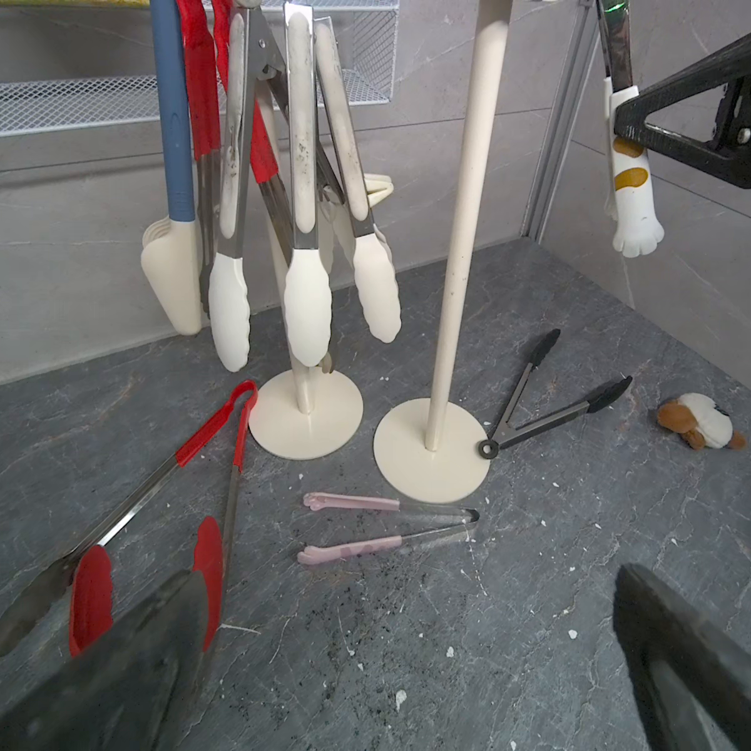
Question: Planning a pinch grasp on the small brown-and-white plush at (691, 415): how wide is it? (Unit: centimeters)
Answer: About 5.7 centimeters

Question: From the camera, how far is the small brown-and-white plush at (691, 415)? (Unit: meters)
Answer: About 0.527 meters

